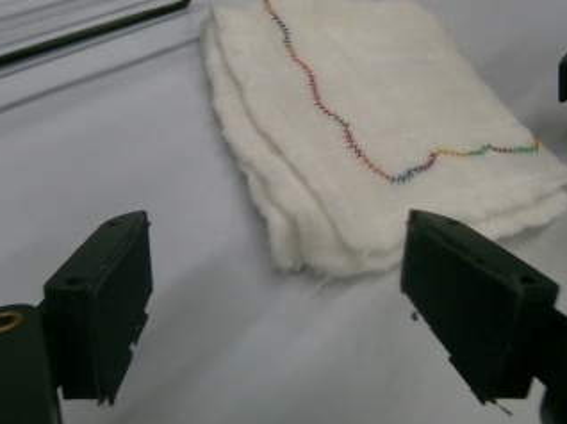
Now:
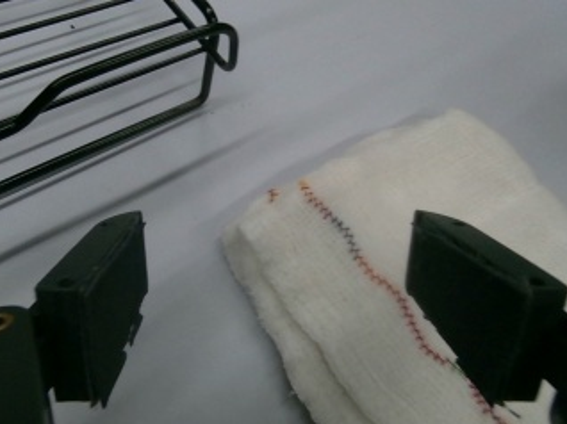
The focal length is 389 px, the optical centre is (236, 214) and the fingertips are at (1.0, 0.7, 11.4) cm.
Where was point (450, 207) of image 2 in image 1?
[379, 53]
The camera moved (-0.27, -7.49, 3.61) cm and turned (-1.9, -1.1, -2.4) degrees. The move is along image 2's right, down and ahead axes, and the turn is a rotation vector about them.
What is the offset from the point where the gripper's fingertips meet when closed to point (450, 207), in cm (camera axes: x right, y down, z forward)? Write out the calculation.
Match in image 1: (379, 53)
Lens distortion: small
Without the rotation = (379, 53) rotated by (1.9, 1.1, 2.4) degrees = (397, 43)
Shift in y = 43 - 207 = -164 px
Pixels from centre = 43 - 214 = -171 px
Depth = (focal length · move down - pixels from centre · move ahead) / shift = (389 · (-7.49) - (-171) · 3.61) / (-164) = (-2913.61 - (-617.31)) / (-164) = -2296.3 / (-164) = 14.0 cm
Right of the camera = (x - centre x) · depth / focal length = (450 - 236) · 14.0 / 389 = 7.7 cm
Down from the camera = (y - centre y) · depth / focal length = (207 - 214) · 14.0 / 389 = -0.3 cm
From the fingertips = (right, down, depth) - fingertips = (7.7, -0.3, 14.0) - (1.0, 0.7, 11.4) = (6.7, -1.0, 2.6) cm
Between the fingers? no
